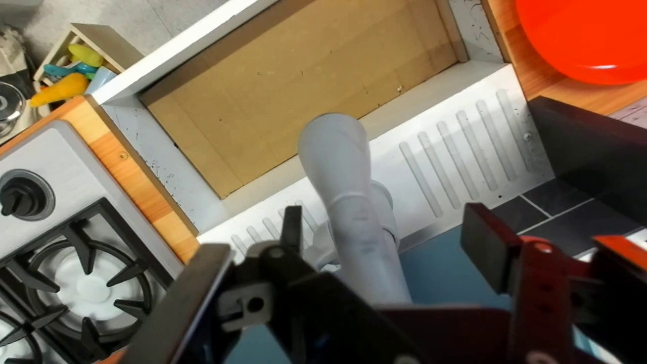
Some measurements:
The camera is 12.9 inches above the work surface.
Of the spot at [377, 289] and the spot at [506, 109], the spot at [506, 109] is lower.
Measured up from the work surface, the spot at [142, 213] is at 0.0 inches.
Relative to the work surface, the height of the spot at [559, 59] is 0.7 inches.
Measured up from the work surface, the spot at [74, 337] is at 1.3 inches.
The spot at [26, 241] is 1.0 inches above the work surface.
